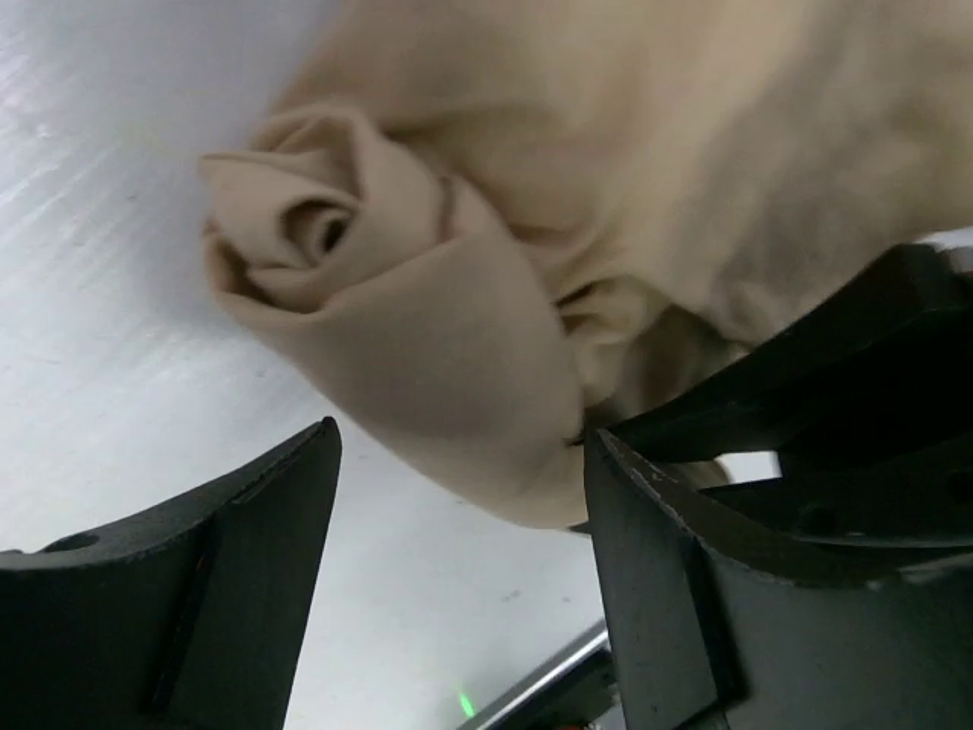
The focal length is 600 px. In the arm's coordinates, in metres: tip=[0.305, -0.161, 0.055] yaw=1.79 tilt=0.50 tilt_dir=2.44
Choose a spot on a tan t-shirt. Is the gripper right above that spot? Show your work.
Tan t-shirt: at (508, 219)
Spot straight below the gripper: (449, 420)
Error right in the picture ≈ 0.029 m
Error up in the picture ≈ 0.041 m
Picture right, in the arm's axes = (cos(yaw), sin(yaw)) = (cos(1.79), sin(1.79)) = (-0.217, 0.976)
Picture up, in the arm's axes = (-sin(yaw), cos(yaw)) = (-0.976, -0.217)
Move = error right × picture right + error up × picture up = 0.029 × (-0.217, 0.976) + 0.041 × (-0.976, -0.217) = (-0.046, 0.019) m
New position = tip + move = (0.305, -0.161) + (-0.046, 0.019) = (0.259, -0.142) m
Length of the move = √((-0.046)² + 0.019²) = 0.050 m
Lined up (within 0.02 m)? 0.050 ≥ 0.02, so no
